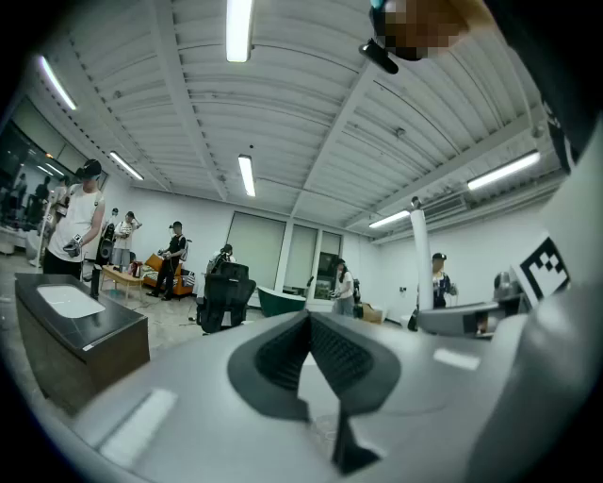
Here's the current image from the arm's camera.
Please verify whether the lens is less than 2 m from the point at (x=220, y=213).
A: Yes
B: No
B
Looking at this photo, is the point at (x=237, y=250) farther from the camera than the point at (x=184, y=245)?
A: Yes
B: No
A
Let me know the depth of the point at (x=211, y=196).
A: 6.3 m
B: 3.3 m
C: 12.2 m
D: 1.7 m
B
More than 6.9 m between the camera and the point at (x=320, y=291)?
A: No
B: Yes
A
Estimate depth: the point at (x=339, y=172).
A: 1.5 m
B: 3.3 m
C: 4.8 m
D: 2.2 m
D
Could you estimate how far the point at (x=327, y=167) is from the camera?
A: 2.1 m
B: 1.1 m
A
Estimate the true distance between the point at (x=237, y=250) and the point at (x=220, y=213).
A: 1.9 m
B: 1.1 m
B
